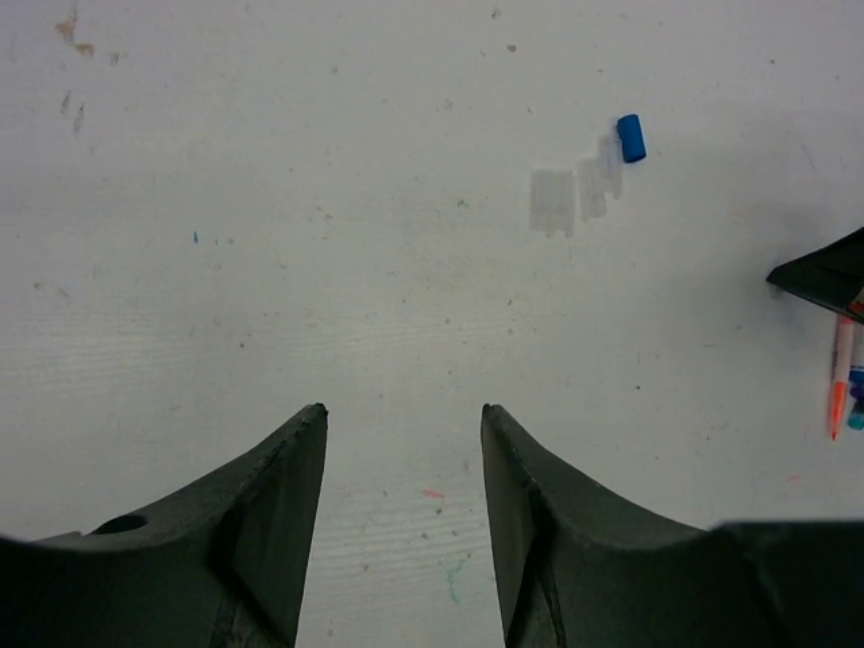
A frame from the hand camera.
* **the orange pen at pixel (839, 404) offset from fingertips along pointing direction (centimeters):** 14.0
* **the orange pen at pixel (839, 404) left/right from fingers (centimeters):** right: 31.6
